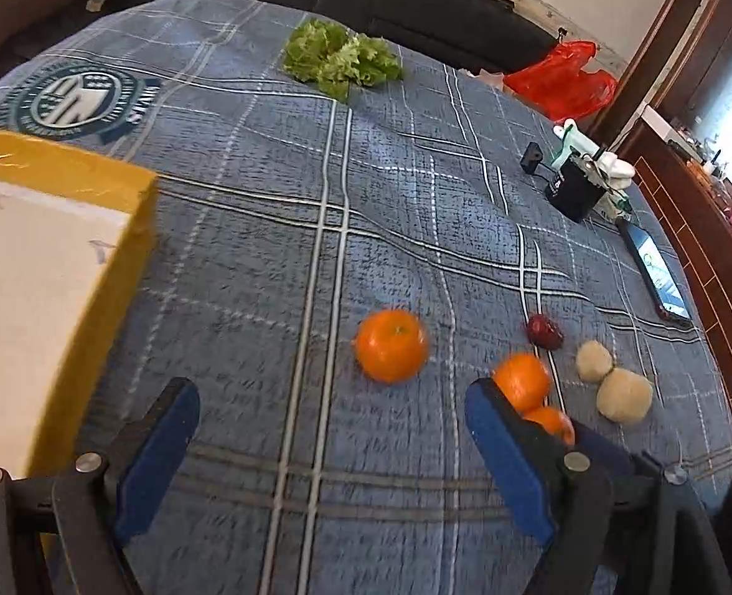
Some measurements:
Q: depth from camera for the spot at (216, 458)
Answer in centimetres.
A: approx. 13.8cm
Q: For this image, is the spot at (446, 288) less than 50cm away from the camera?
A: yes
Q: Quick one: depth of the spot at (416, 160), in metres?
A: approx. 0.285m
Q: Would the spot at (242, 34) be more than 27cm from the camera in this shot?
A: yes
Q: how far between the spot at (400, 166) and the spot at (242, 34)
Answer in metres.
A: approx. 0.286m
